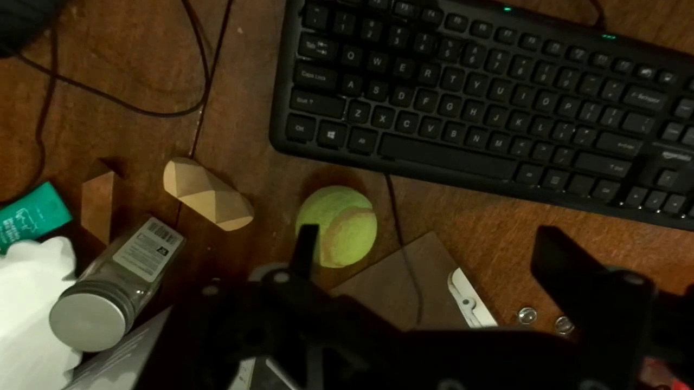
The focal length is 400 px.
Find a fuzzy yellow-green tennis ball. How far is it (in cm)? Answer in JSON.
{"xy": [336, 207], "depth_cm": 28.4}
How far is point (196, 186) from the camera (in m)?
0.303
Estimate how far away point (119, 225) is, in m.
0.321
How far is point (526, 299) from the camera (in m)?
0.389
